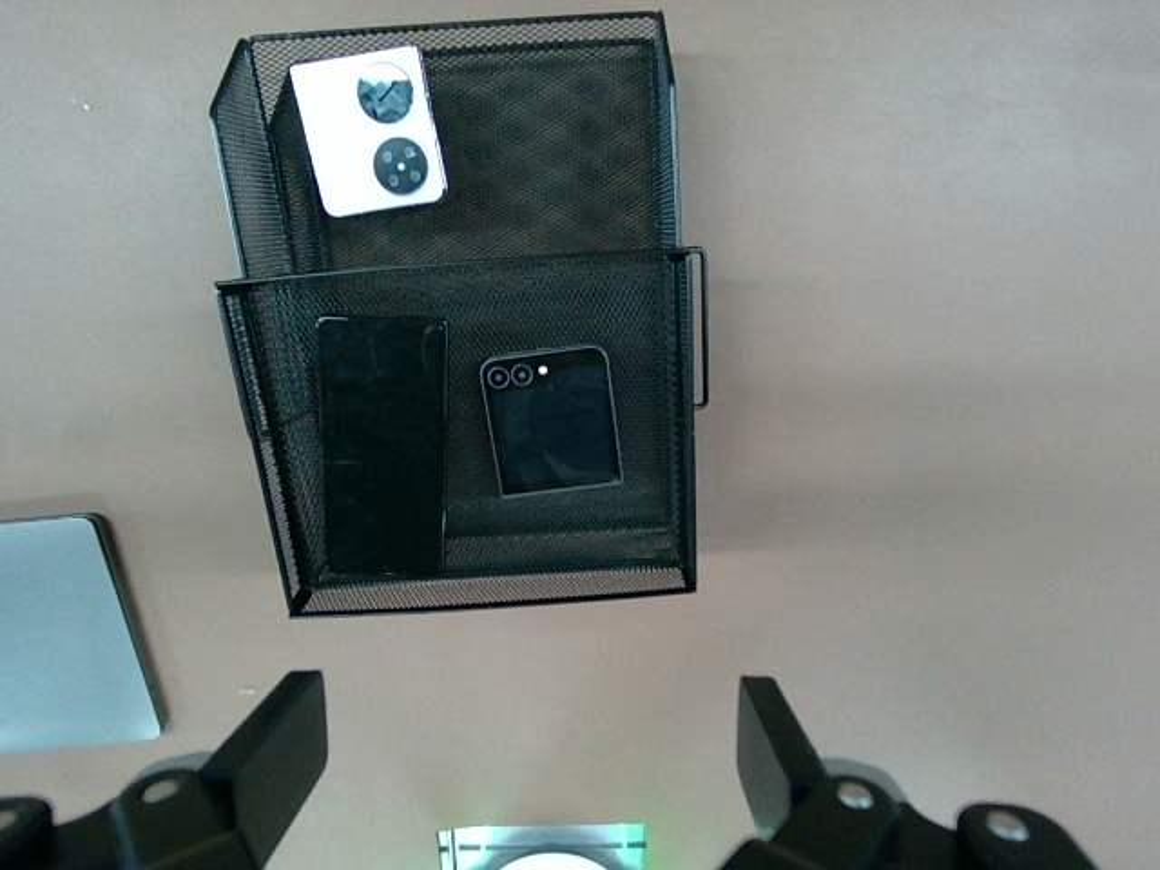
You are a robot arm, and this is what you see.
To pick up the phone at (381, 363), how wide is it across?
Around 7.2 centimetres.
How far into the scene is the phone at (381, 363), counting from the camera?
Around 40.6 centimetres.
